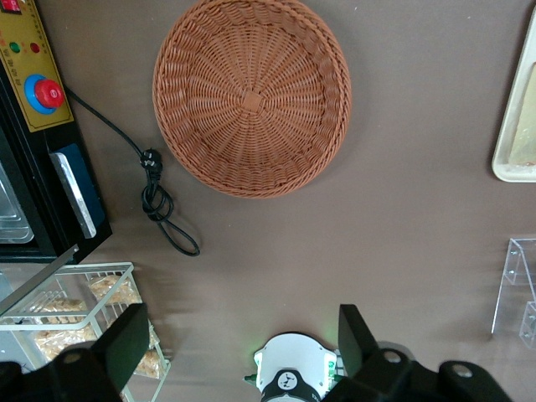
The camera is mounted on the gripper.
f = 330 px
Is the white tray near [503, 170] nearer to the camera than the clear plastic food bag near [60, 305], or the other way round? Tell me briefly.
The white tray is in front.
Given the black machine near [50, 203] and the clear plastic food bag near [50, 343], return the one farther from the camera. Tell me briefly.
The clear plastic food bag lies farther out.
